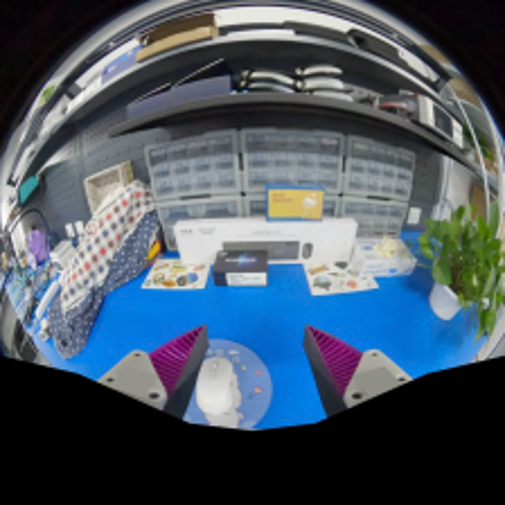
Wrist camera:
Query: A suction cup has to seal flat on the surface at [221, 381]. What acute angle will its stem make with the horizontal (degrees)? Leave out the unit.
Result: 86
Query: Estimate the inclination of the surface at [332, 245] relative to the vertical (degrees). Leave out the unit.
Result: 1
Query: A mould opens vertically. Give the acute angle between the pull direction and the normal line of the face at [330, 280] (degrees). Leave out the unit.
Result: 0
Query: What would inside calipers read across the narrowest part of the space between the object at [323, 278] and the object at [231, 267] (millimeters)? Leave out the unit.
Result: 109
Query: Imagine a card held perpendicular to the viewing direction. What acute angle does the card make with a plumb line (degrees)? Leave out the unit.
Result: 34
